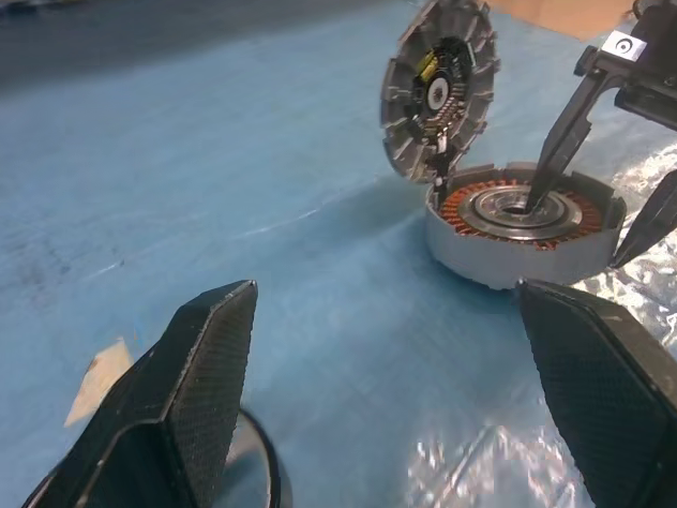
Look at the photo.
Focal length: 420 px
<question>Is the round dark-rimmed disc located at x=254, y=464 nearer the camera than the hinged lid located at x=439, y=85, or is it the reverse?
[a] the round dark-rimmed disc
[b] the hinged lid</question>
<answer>a</answer>
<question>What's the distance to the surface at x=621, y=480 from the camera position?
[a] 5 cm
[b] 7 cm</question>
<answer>b</answer>
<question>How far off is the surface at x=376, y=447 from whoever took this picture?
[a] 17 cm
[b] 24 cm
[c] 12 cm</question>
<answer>a</answer>
